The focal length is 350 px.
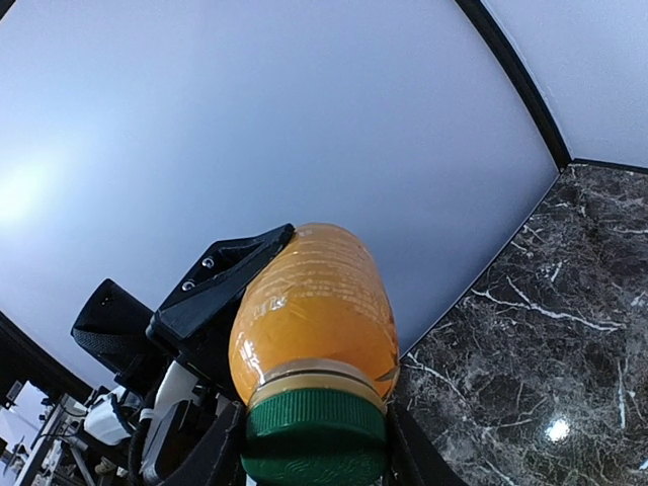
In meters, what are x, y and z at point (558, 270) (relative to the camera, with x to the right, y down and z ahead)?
(0.383, 0.042, 0.452)

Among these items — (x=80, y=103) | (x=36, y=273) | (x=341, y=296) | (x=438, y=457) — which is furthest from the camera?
(x=36, y=273)

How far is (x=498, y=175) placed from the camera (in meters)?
0.59

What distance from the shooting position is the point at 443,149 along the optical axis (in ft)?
1.82

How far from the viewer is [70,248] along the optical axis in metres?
0.47

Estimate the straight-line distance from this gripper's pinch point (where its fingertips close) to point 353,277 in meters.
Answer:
0.05

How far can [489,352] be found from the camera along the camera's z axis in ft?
1.50

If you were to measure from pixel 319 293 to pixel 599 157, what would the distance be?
0.72 m

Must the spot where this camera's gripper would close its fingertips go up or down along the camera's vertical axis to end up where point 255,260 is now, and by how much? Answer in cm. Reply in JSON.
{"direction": "up", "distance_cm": 4.5}

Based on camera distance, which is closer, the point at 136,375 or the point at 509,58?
the point at 136,375

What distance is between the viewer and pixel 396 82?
508 millimetres

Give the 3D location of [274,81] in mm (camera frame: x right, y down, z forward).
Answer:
(-59, -239, 471)

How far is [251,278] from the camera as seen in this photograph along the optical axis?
15.0 centimetres

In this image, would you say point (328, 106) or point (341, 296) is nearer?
point (341, 296)

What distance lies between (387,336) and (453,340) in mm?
483

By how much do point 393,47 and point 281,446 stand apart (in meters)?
0.57

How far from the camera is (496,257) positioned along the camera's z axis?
63.4 cm

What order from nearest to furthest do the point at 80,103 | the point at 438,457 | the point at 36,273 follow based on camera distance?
the point at 438,457
the point at 80,103
the point at 36,273

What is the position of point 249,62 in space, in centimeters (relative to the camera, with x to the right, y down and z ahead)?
(-9.5, -26.6, 45.5)

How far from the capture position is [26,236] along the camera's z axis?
442 mm

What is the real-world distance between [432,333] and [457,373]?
0.10 m

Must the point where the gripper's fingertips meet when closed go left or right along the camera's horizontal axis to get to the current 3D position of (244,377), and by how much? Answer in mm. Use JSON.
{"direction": "left", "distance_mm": 24}

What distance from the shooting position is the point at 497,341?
1.510ft

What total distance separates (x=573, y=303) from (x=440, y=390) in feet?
0.78

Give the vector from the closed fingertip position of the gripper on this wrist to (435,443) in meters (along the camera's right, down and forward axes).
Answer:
(0.170, 0.229, 0.318)

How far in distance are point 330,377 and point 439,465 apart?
36 mm

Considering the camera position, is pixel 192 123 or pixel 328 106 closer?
pixel 192 123
